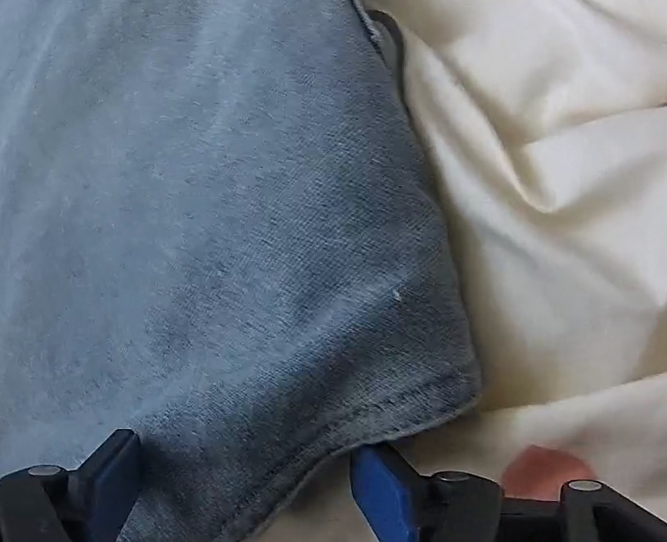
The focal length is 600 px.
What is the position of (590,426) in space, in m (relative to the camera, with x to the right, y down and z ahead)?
(0.061, 0.035, 0.132)

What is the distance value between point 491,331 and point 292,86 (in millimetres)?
87

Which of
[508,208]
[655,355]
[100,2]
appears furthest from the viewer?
[100,2]

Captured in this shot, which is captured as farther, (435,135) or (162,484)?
(435,135)

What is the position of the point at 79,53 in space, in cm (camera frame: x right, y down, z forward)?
(-10.0, -9.0, 22.2)

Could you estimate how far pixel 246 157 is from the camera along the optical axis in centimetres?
17.3

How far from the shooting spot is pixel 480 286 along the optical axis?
158 mm

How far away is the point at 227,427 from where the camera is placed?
141mm

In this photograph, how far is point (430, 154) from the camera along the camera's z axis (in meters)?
0.169

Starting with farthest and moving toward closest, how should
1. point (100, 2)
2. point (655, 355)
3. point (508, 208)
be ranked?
point (100, 2) > point (508, 208) > point (655, 355)

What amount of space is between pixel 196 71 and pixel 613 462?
0.168m

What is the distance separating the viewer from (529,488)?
13.8 centimetres

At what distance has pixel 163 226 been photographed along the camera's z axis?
0.611 feet

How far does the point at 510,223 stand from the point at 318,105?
0.060 m

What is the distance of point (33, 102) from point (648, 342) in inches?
9.67

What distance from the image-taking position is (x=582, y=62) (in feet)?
0.488

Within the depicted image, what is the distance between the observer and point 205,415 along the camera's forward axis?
0.475ft

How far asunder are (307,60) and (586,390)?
11.6 cm

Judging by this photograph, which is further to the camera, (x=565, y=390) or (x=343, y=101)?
(x=343, y=101)

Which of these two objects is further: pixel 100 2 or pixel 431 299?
pixel 100 2

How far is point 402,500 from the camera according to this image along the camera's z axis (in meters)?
0.094

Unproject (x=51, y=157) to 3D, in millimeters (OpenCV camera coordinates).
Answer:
(-113, -48, 228)

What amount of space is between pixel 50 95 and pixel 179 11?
0.073 meters
